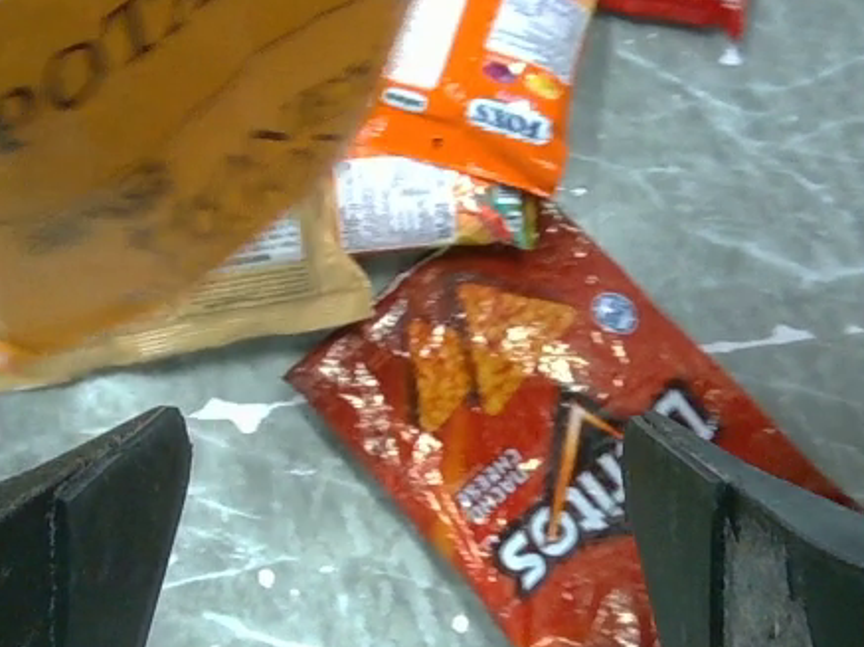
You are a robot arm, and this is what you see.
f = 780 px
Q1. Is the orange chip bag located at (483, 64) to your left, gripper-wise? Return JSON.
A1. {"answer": false}

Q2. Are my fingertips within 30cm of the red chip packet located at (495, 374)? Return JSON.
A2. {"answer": true}

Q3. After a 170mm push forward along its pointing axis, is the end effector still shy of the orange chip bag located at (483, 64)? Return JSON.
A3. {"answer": true}

